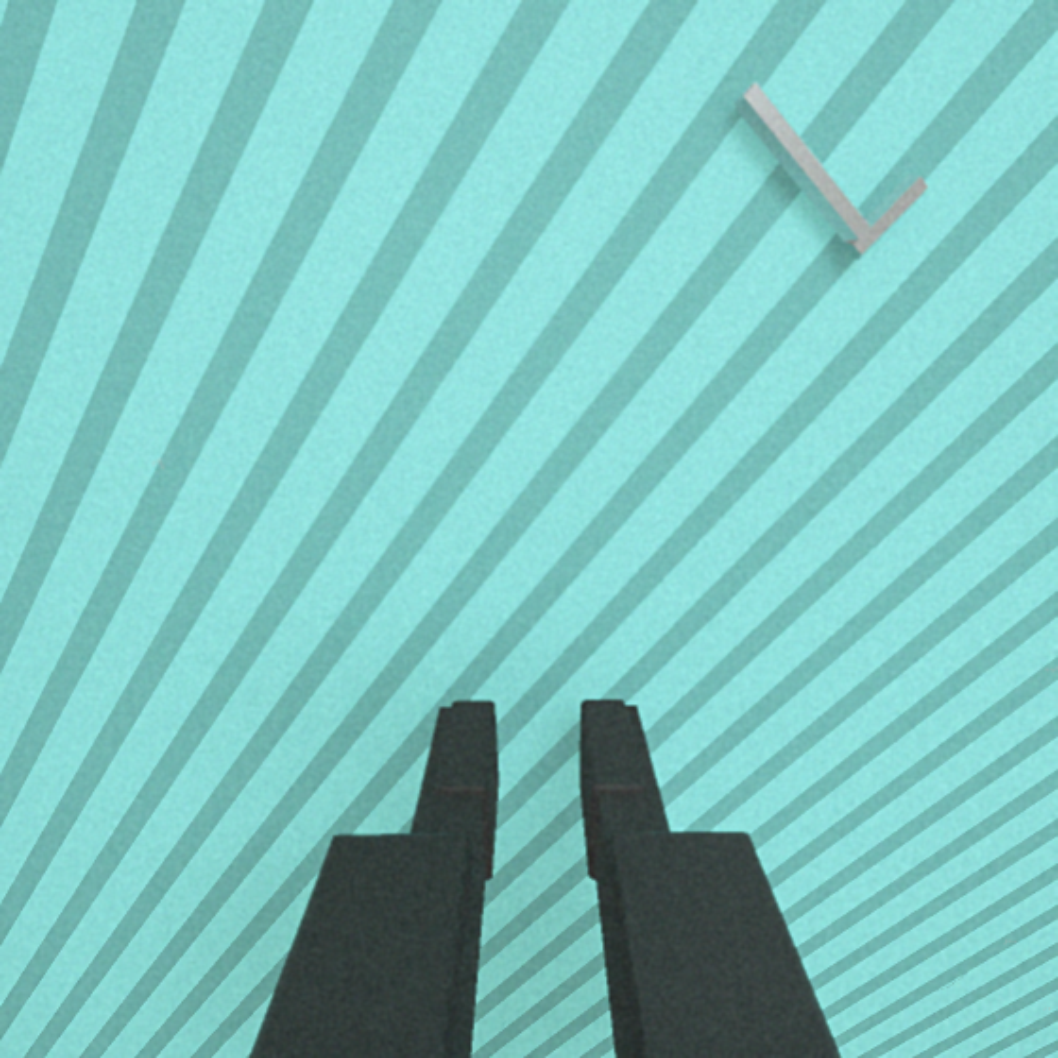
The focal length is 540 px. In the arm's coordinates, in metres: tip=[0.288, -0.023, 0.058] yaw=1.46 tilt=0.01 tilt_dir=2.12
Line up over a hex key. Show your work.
Hex key: at (822, 182)
Where the gripper would land: (537, 702)
Offset right in the image ≈ 0.047 m
Offset up in the image ≈ 0.105 m
Image right, in the arm's axes = (cos(yaw), sin(yaw)) = (cos(1.46), sin(1.46)) = (0.111, 0.994)
Image up, in the arm's axes = (-sin(yaw), cos(yaw)) = (-0.994, 0.111)
Move = offset right × image right + offset up × image up = 0.047 × (0.111, 0.994) + 0.105 × (-0.994, 0.111) = (-0.099, 0.058) m
Goal = tip + move = (0.288, -0.023) + (-0.099, 0.058) = (0.189, 0.035) m
Length of the move = √((-0.099)² + 0.058²) = 0.115 m
Lined up before moving (within 0.02 m)? 0.115 ≥ 0.02, so no
